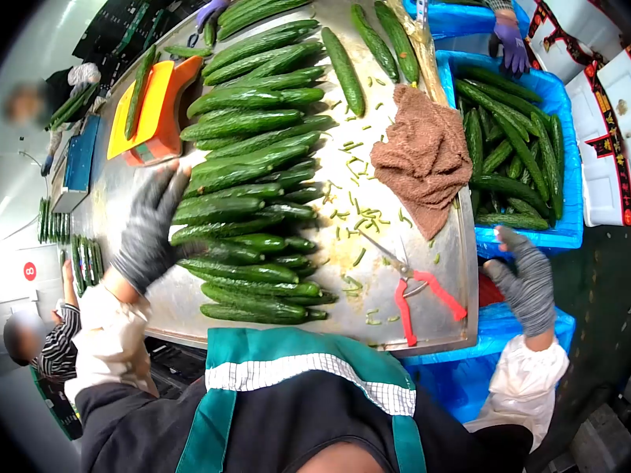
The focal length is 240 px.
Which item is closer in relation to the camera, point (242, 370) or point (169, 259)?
point (242, 370)

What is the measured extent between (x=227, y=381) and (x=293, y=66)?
483mm

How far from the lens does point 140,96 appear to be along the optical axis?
0.401 m

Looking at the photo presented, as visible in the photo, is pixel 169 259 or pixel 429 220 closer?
pixel 169 259

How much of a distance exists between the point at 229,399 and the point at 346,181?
1.141 ft

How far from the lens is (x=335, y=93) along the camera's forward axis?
1.274ft

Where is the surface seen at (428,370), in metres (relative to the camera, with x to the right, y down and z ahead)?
(0.276, 0.332, 0.485)

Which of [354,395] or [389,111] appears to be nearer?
[354,395]

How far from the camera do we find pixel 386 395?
19.8 centimetres

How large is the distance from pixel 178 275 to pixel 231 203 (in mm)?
359

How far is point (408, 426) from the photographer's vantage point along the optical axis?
6.55 inches

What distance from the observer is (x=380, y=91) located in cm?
36.1

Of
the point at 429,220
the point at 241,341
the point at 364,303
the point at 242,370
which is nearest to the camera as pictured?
the point at 242,370

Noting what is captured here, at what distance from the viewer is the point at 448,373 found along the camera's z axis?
19.58 inches

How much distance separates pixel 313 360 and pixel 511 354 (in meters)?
0.274

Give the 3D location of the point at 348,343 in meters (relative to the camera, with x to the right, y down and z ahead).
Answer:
(0.040, 0.132, 0.277)

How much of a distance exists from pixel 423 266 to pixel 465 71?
0.464 meters

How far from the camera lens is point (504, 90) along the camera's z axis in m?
0.362

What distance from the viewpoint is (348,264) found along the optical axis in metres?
0.398

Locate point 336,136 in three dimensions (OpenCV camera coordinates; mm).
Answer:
(35, -173, 394)

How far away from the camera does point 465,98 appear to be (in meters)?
0.427

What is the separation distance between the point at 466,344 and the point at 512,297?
0.555 feet

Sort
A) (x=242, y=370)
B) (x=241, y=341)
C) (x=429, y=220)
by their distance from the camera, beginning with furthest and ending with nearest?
(x=429, y=220)
(x=241, y=341)
(x=242, y=370)
